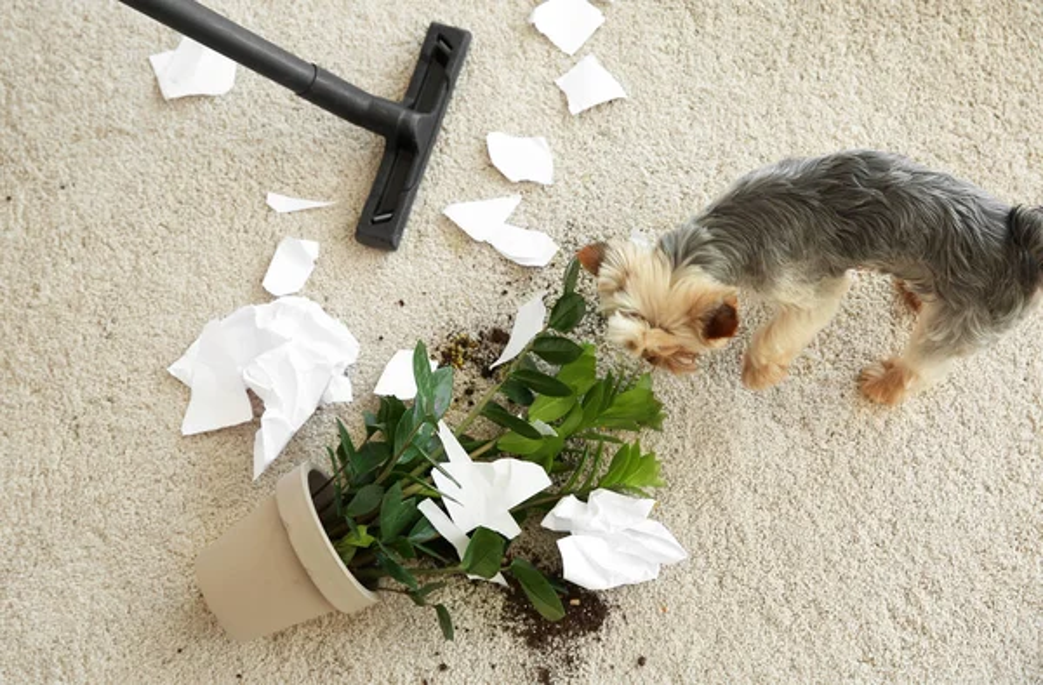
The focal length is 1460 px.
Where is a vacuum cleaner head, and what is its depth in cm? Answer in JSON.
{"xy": [414, 138], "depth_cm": 170.3}
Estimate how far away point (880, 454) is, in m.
1.667
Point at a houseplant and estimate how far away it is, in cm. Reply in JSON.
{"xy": [423, 472], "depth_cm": 155.3}
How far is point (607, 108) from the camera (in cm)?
176.9
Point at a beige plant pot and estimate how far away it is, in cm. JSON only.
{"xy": [279, 565], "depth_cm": 148.5}
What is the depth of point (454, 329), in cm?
169.8
